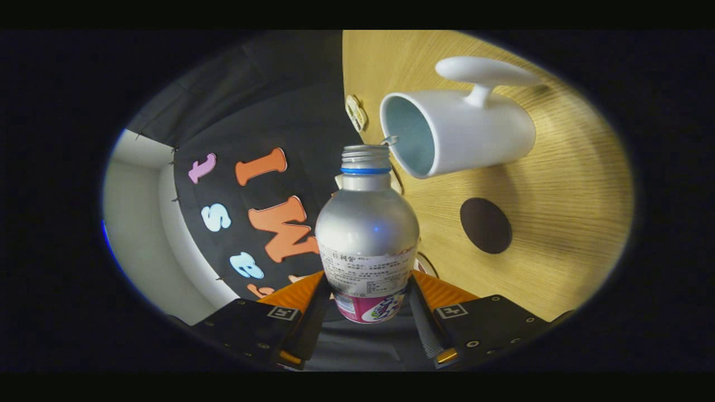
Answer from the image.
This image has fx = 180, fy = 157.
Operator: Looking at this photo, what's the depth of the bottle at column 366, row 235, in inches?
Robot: 3.6
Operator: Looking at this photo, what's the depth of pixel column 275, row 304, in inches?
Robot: 3.3
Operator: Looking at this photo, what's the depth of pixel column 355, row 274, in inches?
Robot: 3.9
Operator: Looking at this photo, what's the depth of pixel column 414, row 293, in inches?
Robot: 4.2
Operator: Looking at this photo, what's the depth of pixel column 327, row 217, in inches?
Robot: 4.0
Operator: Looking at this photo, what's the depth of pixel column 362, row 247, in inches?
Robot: 3.6
